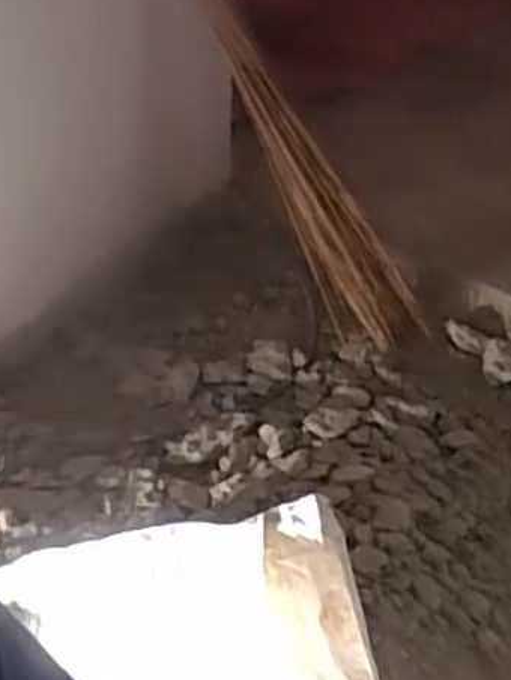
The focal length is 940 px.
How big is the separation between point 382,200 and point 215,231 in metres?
0.32

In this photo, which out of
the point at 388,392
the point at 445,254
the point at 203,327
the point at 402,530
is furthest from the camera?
the point at 445,254

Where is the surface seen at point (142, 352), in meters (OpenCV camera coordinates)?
(-0.156, 0.016, 1.319)

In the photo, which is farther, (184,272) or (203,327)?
(184,272)

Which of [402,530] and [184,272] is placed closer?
[402,530]

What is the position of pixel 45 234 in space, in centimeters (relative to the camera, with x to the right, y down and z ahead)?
(-27.6, -13.9, 124.4)

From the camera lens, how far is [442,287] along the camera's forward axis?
1361mm

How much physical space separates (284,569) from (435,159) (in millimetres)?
1059

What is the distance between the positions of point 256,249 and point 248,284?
0.11 meters

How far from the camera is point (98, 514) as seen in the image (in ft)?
3.47

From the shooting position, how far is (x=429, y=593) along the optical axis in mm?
964

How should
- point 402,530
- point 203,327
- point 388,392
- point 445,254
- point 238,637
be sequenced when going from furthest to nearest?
point 445,254 > point 203,327 > point 388,392 > point 402,530 > point 238,637

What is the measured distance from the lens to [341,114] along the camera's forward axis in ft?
5.79

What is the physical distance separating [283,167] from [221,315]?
23.7cm

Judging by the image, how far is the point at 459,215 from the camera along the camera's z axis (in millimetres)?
1651

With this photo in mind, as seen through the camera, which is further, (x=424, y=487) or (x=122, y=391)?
(x=122, y=391)

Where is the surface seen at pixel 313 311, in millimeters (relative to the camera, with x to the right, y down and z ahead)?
(89, -45, 1452)

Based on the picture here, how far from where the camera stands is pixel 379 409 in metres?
1.20

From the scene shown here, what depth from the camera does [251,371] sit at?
1.28m

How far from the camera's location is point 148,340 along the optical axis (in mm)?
1349

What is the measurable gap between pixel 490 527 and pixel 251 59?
0.66m

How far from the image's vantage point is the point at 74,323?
137.2 cm

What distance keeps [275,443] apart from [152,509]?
0.562ft
